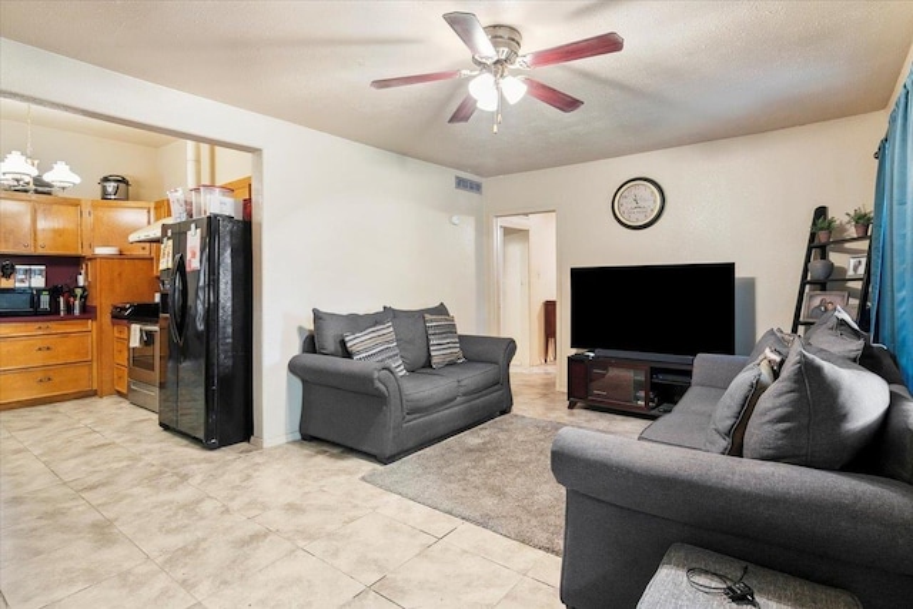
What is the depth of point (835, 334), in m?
2.213
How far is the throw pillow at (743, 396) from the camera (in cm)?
166.7
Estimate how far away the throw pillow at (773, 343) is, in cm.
272.9
